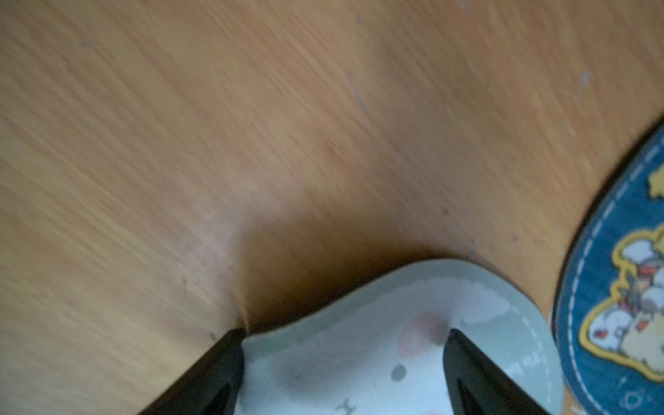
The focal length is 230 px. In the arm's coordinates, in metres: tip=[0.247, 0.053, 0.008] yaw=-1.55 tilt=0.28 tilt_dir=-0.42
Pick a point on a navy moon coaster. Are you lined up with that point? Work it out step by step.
Navy moon coaster: at (609, 304)
Where the gripper would land: (335, 338)
Offset right in the image ≈ 0.126 m
Offset up in the image ≈ 0.005 m
Image right, in the arm's axes = (cos(yaw), sin(yaw)) = (cos(-1.55), sin(-1.55)) = (0.021, -1.000)
Image up, in the arm's axes = (-sin(yaw), cos(yaw)) = (1.000, 0.021)
Move = offset right × image right + offset up × image up = 0.126 × (0.021, -1.000) + 0.005 × (1.000, 0.021) = (0.008, -0.126) m
New position = tip + move = (0.247, 0.053) + (0.008, -0.126) = (0.255, -0.073) m
Length of the move = √(0.008² + (-0.126)²) = 0.126 m
Lined up (within 0.02 m)? 0.126 ≥ 0.02, so no
